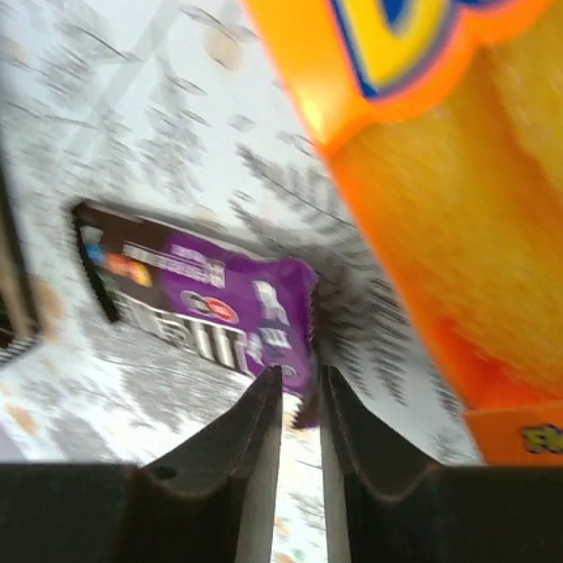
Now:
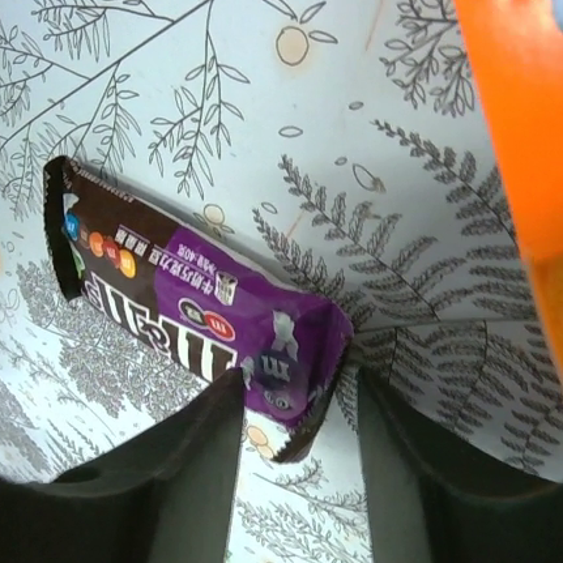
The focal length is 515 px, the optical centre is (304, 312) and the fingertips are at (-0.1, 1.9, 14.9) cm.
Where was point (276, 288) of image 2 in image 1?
[256, 262]
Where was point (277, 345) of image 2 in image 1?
[268, 314]
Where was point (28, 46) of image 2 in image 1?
[42, 110]
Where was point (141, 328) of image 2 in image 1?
[165, 331]
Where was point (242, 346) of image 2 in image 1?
[245, 325]
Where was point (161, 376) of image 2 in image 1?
[202, 382]
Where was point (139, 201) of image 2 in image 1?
[144, 220]
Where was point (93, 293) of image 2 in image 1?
[123, 310]
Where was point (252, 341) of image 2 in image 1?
[251, 317]
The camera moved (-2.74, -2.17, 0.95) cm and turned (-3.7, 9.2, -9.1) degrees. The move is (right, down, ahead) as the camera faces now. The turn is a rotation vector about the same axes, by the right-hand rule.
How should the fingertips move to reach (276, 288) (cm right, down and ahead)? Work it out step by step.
In image 1: (256, 262)
Lens distortion: small
Without the rotation = (256, 262) rotated by (3.7, -9.2, 9.1) degrees = (182, 212)
Parallax in x = 182 − 276 = -94 px
Pixels from centre = 182 − 304 = -122 px
Depth = (focal length × move right − pixels from centre × move ahead) / parallax = (515 × (-2.74) − (-122) × 0.95) / (-94) = (-1411.1 − (-115.9)) / (-94) = -1295.2 / (-94) = 13.8 cm
Right of the camera = (x − centre x) × depth / focal length = (276 − 304) × 13.8 / 515 = -0.8 cm
Down from the camera = (y − centre y) × depth / focal length = (288 − 312) × 13.8 / 515 = -0.6 cm
Offset = (right, down, depth) − fingertips = (-0.8, -0.6, 13.8) − (-0.1, 1.9, 14.9) = (-0.7, -2.5, -1.1) cm
Between the fingers? no
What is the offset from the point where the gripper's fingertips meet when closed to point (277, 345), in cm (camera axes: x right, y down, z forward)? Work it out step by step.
In image 1: (268, 314)
Lens distortion: small
Without the rotation = (268, 314) rotated by (3.7, -9.2, 9.1) degrees = (186, 268)
Parallax in x = 186 − 277 = -91 px
Pixels from centre = 186 − 304 = -118 px
Depth = (focal length × move right − pixels from centre × move ahead) / parallax = (515 × (-2.74) − (-118) × 0.95) / (-91) = (-1411.1 − (-112.1)) / (-91) = -1299 / (-91) = 14.3 cm
Right of the camera = (x − centre x) × depth / focal length = (277 − 304) × 14.3 / 515 = -0.7 cm
Down from the camera = (y − centre y) × depth / focal length = (345 − 312) × 14.3 / 515 = 0.9 cm
Offset = (right, down, depth) − fingertips = (-0.7, 0.9, 14.3) − (-0.1, 1.9, 14.9) = (-0.6, -1.0, -0.6) cm
Between the fingers? maybe
